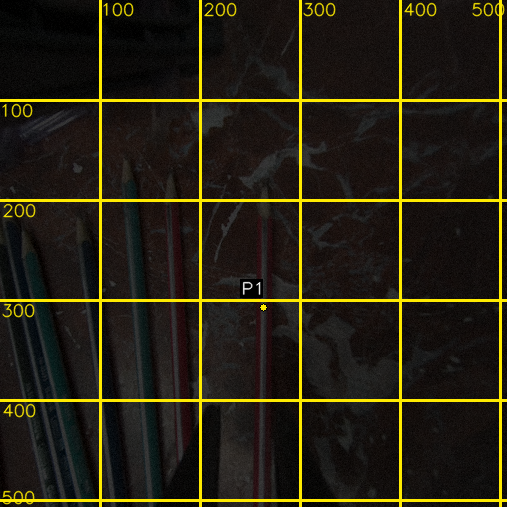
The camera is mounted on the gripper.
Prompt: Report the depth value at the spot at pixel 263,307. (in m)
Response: Approximately 0.129 m.

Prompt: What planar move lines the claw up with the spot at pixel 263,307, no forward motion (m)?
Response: Right: 0.007 m and up: 0.010 m.

